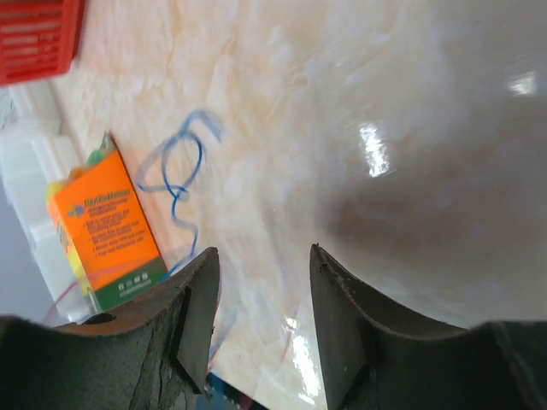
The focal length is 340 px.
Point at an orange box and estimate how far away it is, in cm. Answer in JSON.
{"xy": [97, 215], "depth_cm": 29.6}
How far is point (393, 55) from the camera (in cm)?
10.6
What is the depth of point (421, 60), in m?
0.101
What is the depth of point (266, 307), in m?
0.213
